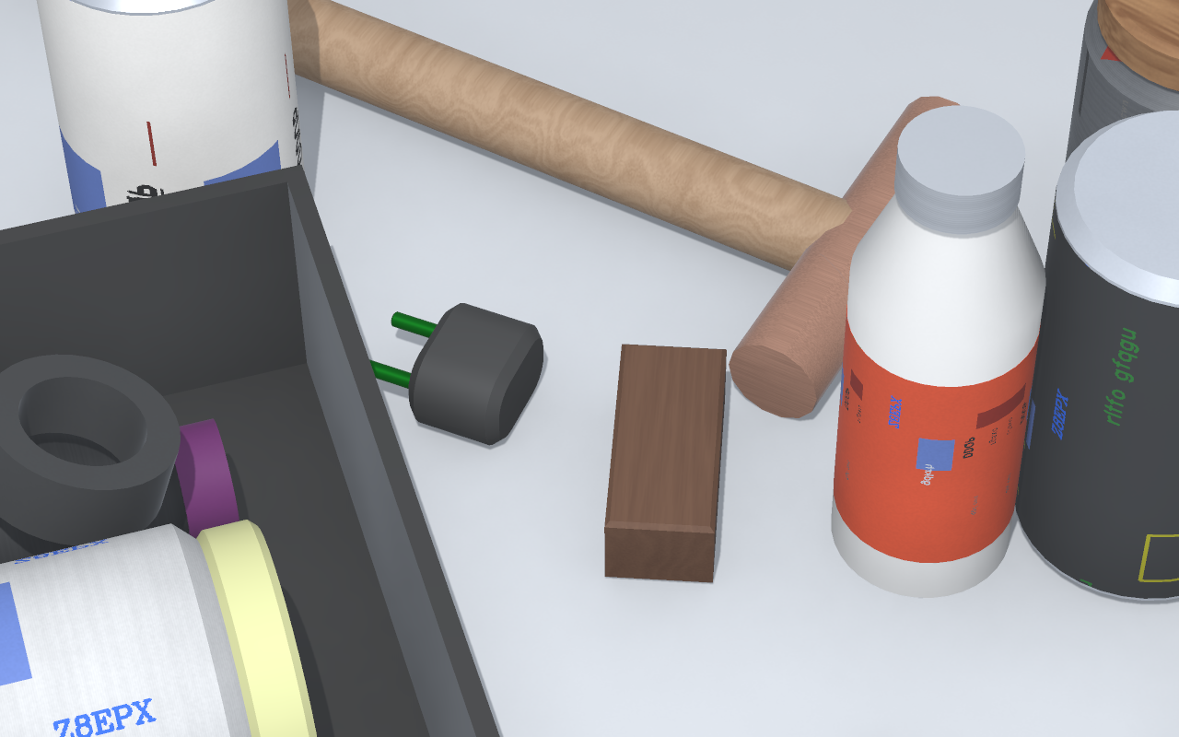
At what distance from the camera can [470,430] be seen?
2.944 ft

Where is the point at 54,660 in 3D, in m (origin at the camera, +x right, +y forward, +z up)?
(-0.122, 0.758, -0.067)

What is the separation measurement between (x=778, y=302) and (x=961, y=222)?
137 millimetres

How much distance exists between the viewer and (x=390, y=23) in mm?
985

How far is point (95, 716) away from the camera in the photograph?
2.480 ft

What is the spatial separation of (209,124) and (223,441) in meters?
0.088

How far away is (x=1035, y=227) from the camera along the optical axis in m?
0.960

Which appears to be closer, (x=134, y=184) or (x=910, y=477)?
(x=910, y=477)

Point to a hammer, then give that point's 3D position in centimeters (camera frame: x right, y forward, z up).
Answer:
(633, 178), at (1.2, 94.7, 5.4)

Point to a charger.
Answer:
(470, 371)

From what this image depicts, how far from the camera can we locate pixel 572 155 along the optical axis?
0.954 meters

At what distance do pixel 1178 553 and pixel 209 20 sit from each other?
0.285 metres

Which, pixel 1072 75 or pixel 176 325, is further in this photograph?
pixel 1072 75

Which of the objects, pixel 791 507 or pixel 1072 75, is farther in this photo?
pixel 1072 75

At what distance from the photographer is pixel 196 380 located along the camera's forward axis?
3.004ft

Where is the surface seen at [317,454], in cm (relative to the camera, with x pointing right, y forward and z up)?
(-7.4, 90.2, -2.3)

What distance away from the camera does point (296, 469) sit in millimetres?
899

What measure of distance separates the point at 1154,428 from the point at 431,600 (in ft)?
0.603

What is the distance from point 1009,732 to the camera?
0.844m
